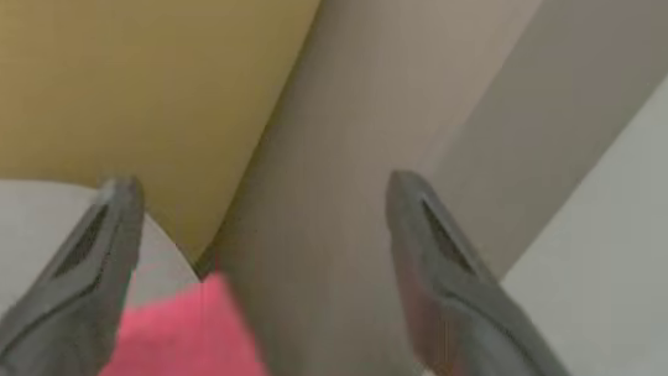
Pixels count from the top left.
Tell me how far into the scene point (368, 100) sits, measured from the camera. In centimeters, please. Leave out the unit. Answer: 55
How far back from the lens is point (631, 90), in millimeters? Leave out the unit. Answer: 595
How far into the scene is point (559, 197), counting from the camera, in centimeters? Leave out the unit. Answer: 69
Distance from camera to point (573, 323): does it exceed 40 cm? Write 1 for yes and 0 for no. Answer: 1
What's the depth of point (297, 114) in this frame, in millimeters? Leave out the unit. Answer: 633
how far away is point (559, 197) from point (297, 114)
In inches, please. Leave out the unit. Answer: 12
